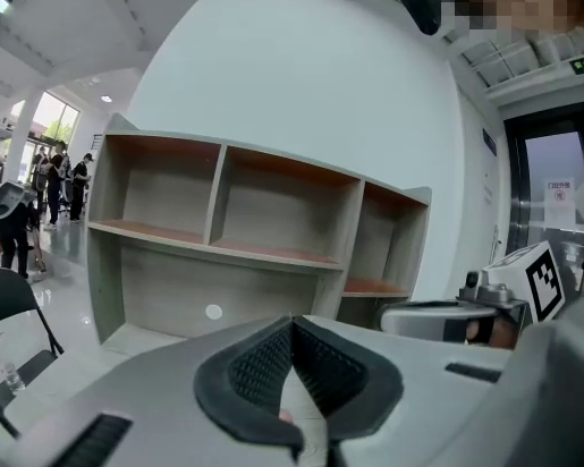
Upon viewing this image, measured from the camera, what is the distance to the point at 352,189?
410mm

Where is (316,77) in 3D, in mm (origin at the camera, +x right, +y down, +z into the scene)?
(84, -529, 460)

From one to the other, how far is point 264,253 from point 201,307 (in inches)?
11.56

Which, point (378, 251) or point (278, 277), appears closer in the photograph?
point (278, 277)

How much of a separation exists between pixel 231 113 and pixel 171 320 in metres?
0.65

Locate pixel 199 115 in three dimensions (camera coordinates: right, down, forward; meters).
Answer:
(-0.266, -0.342, 0.400)

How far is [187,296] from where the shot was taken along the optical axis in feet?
1.46

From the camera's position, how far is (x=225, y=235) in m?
0.45

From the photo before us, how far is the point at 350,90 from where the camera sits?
0.49 m

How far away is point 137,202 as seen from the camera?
388 millimetres

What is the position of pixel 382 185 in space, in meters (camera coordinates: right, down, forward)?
(0.225, -0.120, 0.389)

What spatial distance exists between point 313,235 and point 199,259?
33.3cm

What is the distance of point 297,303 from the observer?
1.689 feet

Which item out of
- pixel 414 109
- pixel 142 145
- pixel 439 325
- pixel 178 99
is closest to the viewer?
pixel 439 325

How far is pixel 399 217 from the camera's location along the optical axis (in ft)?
1.80

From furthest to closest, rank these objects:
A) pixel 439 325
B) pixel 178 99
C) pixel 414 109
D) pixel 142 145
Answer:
pixel 414 109, pixel 178 99, pixel 142 145, pixel 439 325

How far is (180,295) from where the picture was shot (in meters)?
0.44

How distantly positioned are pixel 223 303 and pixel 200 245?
0.793 ft

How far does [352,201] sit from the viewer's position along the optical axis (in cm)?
40.1

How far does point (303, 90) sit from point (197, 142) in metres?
0.39

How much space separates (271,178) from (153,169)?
34.1cm

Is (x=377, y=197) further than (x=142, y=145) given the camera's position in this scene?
Yes

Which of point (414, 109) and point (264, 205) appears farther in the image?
point (414, 109)
